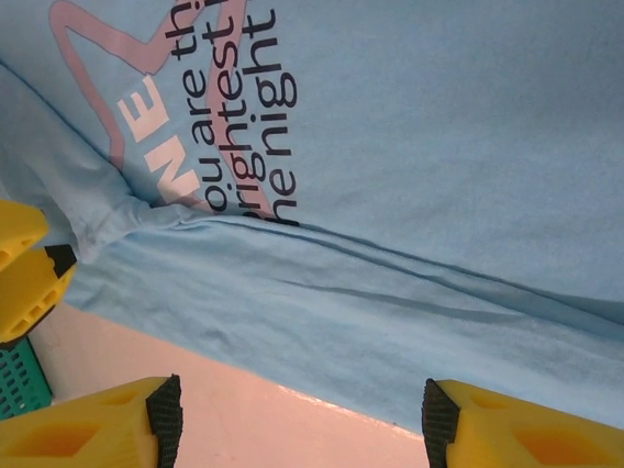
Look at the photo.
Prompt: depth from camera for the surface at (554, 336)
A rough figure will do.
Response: The surface at (554, 336) sits about 0.15 m away.

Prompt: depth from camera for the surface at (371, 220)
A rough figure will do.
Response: The surface at (371, 220) sits about 0.17 m away.

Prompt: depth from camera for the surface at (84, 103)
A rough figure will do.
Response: The surface at (84, 103) sits about 0.24 m away.

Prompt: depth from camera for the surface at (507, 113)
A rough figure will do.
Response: The surface at (507, 113) sits about 0.14 m away.

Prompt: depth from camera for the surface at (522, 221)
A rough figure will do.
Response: The surface at (522, 221) sits about 0.14 m away.

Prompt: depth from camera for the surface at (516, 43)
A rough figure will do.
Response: The surface at (516, 43) sits about 0.13 m away.

